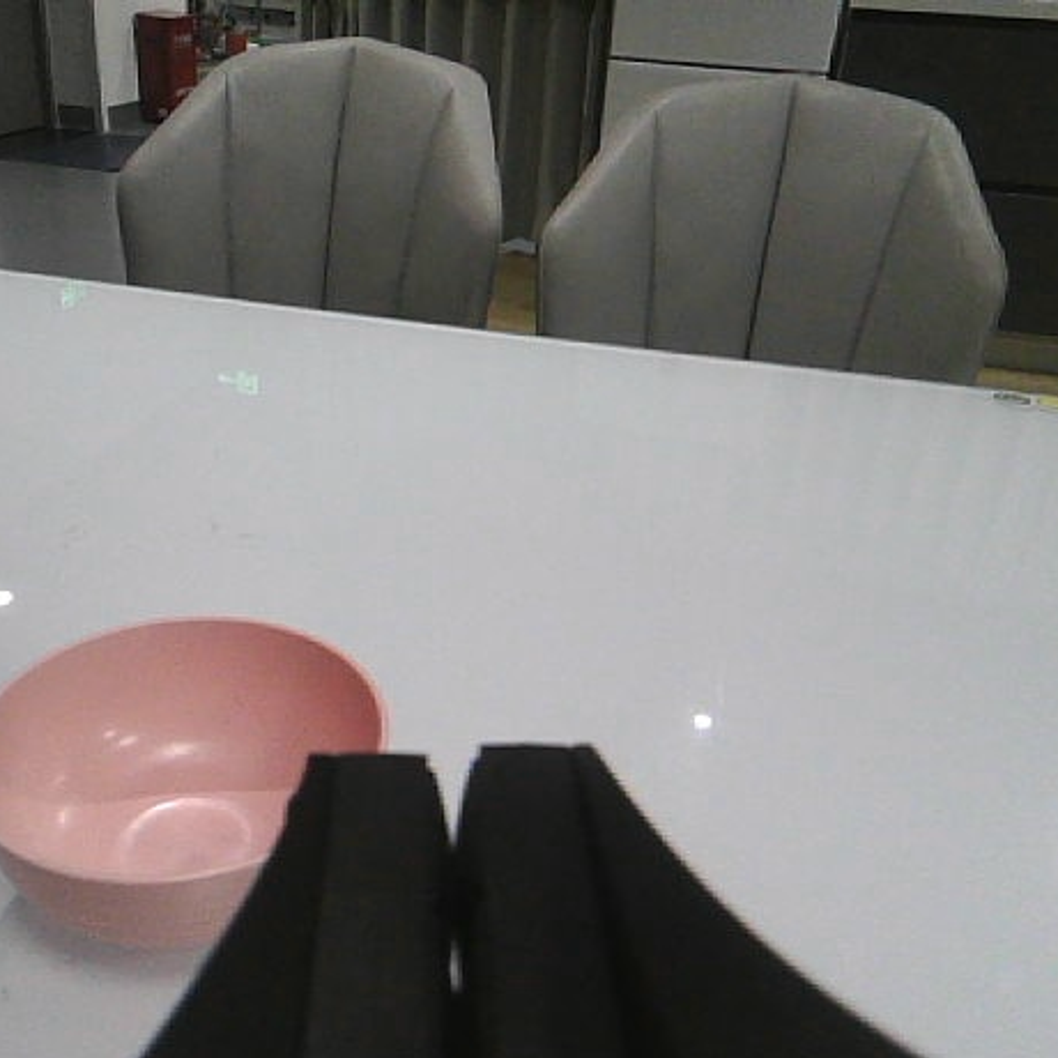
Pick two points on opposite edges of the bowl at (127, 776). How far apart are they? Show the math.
True size ~ 12.9 cm
Opposite edges: (32, 900), (272, 627)
Size in pixels = sqrt((272 - 32)**2 + (900 - 627)**2) = 363 px
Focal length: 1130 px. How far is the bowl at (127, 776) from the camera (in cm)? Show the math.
Depth = focal length * true size / size in pixels = 1130 * 12.9 / 363 = 40.2 cm
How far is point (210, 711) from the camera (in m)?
0.427
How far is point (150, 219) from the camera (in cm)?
137.0
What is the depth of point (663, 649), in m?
0.532
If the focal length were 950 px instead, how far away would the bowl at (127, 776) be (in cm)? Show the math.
Depth = focal length * true size / size in pixels = 950 * 12.9 / 363 = 33.8 cm
